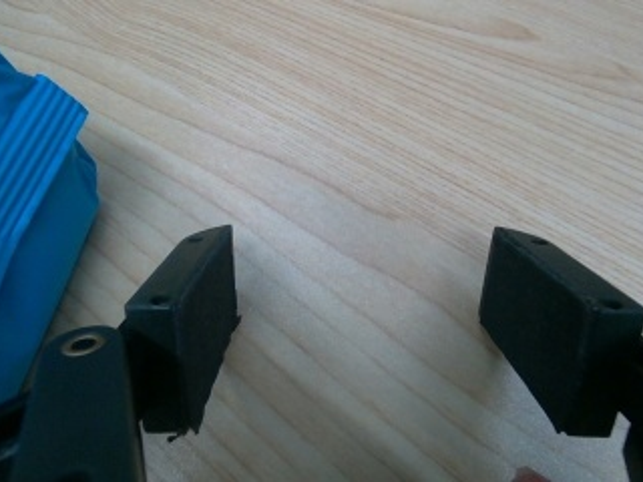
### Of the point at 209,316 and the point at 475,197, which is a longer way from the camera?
point at 475,197

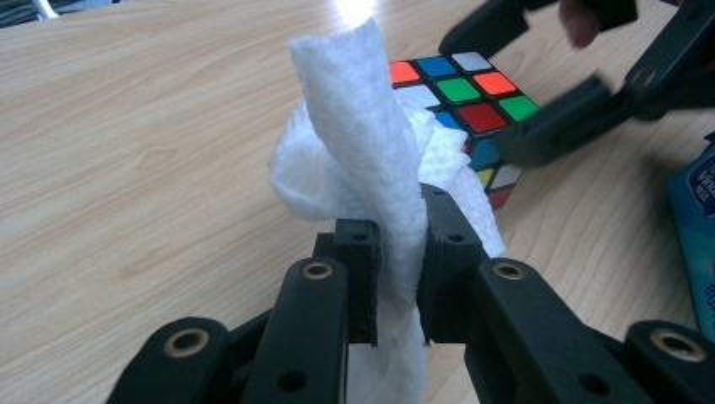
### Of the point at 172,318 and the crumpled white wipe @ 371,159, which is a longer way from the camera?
point at 172,318

